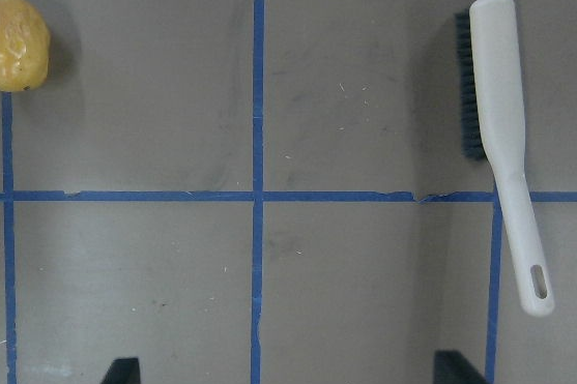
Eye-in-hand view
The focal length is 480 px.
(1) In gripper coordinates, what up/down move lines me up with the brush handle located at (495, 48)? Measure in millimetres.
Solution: 154 millimetres up
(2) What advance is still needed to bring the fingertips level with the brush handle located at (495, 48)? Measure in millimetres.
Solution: 270 millimetres
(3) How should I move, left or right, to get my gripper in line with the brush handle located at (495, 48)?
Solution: Right
